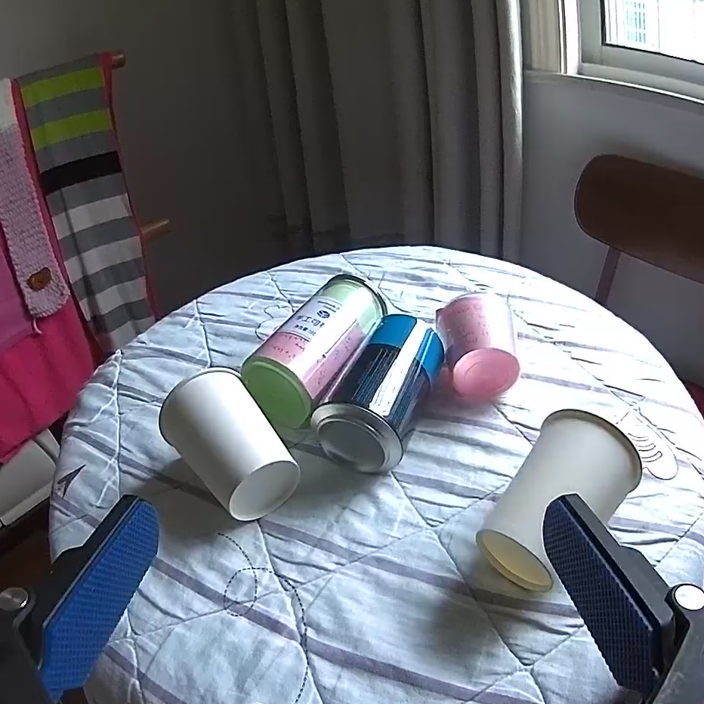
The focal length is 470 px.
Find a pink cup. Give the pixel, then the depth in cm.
(479, 342), 33.8 centimeters

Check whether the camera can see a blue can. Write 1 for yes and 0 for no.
1

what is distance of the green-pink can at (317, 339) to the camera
34.8 centimeters.

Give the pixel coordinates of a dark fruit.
Not in frame.

